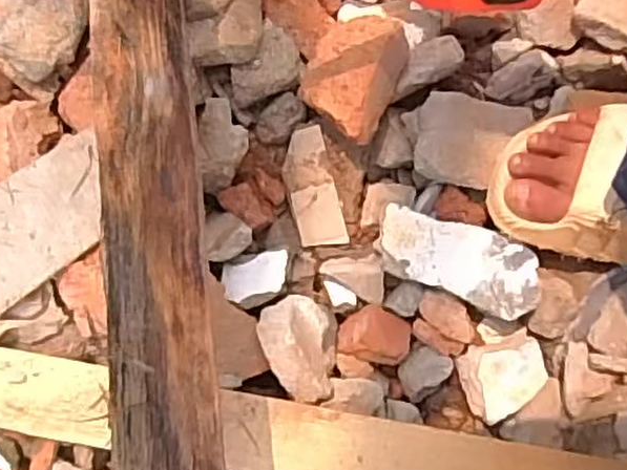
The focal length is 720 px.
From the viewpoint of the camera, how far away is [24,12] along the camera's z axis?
54.7 cm

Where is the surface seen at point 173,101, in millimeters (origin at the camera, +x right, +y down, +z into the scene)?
(-90, -86, 453)

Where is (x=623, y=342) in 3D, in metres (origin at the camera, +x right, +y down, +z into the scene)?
(0.255, 0.088, 0.619)

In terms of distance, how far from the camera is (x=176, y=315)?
42.1 cm

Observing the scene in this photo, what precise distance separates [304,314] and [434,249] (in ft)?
0.39

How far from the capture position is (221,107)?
59.1 centimetres

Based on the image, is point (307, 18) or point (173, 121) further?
point (307, 18)

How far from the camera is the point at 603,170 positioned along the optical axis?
551mm

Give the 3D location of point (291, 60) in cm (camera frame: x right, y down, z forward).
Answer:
(-1.9, -14.8, 60.1)

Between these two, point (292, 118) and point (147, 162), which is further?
point (292, 118)

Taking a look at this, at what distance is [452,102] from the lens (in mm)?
594

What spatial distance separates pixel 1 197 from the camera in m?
0.53

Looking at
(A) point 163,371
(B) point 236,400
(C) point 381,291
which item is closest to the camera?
(A) point 163,371

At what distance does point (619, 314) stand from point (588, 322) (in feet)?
0.08

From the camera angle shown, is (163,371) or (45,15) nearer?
(163,371)

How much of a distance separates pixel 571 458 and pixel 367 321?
181mm

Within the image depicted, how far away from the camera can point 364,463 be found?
54.7 cm

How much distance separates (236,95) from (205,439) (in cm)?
30.7

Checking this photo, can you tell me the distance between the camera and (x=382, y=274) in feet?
2.00

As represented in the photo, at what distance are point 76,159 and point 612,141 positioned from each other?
1.343 feet

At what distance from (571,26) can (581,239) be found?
0.645ft

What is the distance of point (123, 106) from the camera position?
44.2 cm

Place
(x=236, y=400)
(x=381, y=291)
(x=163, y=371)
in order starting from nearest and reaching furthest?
(x=163, y=371)
(x=236, y=400)
(x=381, y=291)
